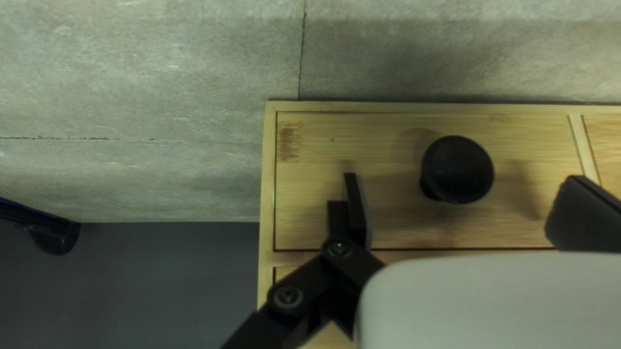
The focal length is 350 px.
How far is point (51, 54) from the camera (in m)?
0.147
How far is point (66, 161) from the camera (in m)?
0.269
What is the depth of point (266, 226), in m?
0.158
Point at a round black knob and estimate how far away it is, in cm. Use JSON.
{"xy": [457, 170], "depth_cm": 15.1}
